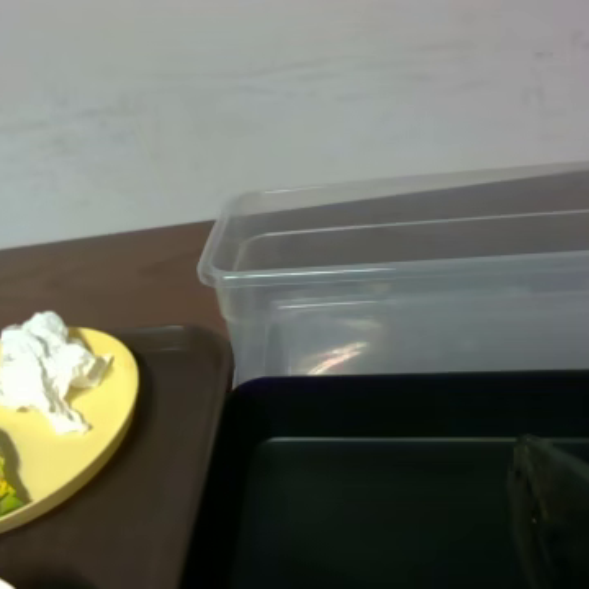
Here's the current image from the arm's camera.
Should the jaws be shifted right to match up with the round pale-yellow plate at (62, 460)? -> No.
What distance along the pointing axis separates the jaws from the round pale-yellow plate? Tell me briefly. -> About 0.181 meters, forward only.
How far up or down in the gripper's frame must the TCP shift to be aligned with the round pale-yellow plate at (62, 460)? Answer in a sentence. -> Shift 0.159 meters down.
